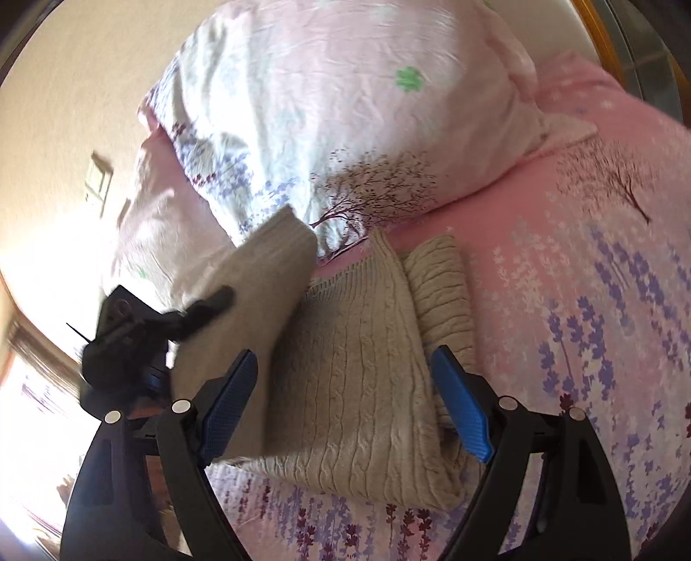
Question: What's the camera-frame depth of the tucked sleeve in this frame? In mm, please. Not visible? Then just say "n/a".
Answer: Depth: 169 mm.

